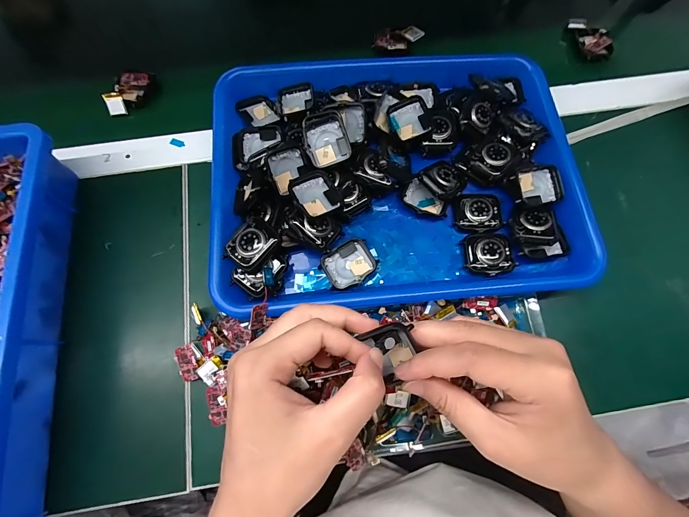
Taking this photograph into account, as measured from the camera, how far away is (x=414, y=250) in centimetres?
29.4

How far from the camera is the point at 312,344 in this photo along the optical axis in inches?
6.73

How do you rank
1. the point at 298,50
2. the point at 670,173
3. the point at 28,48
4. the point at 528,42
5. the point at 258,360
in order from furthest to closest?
1. the point at 28,48
2. the point at 298,50
3. the point at 528,42
4. the point at 670,173
5. the point at 258,360

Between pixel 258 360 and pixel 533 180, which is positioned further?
pixel 533 180

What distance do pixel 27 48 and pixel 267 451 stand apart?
68.53 inches

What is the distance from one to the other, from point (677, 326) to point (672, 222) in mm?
107

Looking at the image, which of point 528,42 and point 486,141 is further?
point 528,42

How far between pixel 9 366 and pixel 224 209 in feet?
0.597

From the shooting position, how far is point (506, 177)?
0.297m

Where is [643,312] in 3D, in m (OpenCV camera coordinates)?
(0.274, 0.050, 0.296)

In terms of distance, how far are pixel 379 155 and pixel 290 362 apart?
0.198 meters

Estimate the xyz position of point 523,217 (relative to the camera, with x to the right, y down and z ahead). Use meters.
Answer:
(0.160, -0.036, 0.288)

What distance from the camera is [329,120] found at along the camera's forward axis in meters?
0.285

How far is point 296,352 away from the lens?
0.165 metres

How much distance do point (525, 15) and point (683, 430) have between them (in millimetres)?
865

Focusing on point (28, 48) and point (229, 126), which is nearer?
point (229, 126)

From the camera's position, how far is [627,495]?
0.606 ft

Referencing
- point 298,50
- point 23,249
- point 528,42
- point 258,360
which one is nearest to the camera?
point 258,360

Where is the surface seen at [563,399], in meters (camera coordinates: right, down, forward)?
(0.106, 0.068, 0.156)

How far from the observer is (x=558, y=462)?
0.171 meters

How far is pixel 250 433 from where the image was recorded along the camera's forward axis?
15.3 centimetres

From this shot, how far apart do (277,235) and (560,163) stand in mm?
267

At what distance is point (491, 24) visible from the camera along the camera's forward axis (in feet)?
2.438
